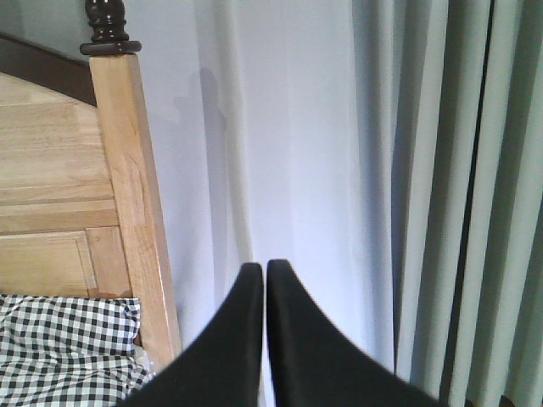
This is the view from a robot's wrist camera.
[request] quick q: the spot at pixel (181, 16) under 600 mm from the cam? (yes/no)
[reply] no
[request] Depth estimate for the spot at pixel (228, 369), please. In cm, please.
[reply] about 7.0 cm
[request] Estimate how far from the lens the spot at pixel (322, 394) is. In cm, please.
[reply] about 6.1 cm
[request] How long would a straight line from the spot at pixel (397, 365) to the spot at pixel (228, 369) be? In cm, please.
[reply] about 113.6 cm
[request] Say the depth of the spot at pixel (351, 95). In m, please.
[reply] about 0.818 m
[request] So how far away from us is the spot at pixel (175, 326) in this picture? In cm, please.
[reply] about 84.5 cm
